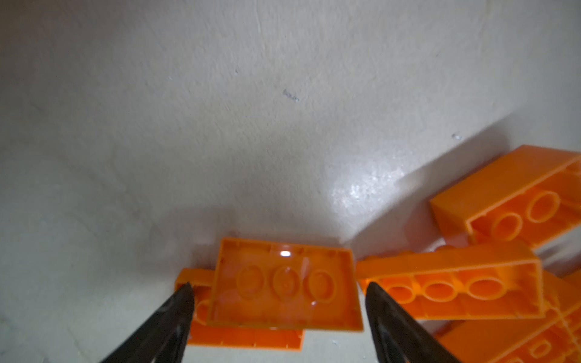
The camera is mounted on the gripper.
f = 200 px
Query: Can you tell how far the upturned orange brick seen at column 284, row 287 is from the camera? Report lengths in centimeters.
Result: Depth: 8.8 cm.
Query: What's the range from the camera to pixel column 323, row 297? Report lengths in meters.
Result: It's 0.086 m away.
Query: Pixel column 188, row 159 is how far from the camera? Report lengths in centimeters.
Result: The depth is 9.0 cm.
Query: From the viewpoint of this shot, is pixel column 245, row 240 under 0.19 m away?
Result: yes
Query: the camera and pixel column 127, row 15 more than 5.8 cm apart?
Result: yes
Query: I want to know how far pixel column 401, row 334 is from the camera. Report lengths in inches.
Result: Looks like 2.8 in.
